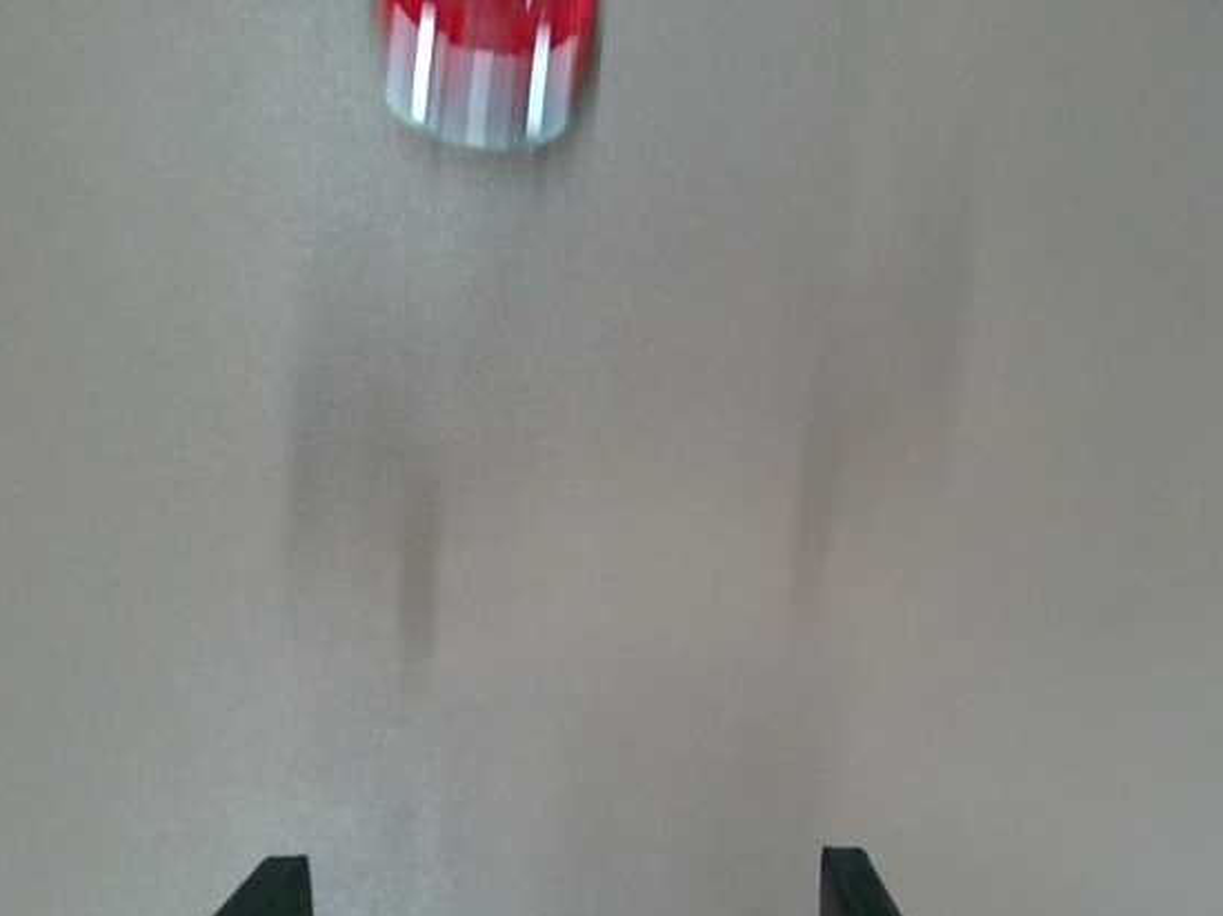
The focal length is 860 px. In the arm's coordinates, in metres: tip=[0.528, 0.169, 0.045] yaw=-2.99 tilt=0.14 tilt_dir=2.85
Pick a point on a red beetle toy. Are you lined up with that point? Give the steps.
Red beetle toy: pixel (485, 70)
Where the gripper would land: (556, 759)
Offset right in the picture ≈ -0.010 m
Offset up in the picture ≈ 0.163 m
Picture right, in the arm's axes = (cos(yaw), sin(yaw)) = (cos(-2.99), sin(-2.99)) = (-0.989, -0.151)
Picture up, in the arm's axes = (-sin(yaw), cos(yaw)) = (0.151, -0.989)
Move = offset right · picture right + offset up · picture up = -0.010 · (-0.989, -0.151) + 0.163 · (0.151, -0.989) = (0.035, -0.160) m
Target = tip + move = (0.528, 0.169) + (0.035, -0.160) = (0.563, 0.009) m
Length of the move = √(0.035² + (-0.160)²) = 0.164 m
Lined up (within 0.02 m)? 0.164 ≥ 0.02, so no
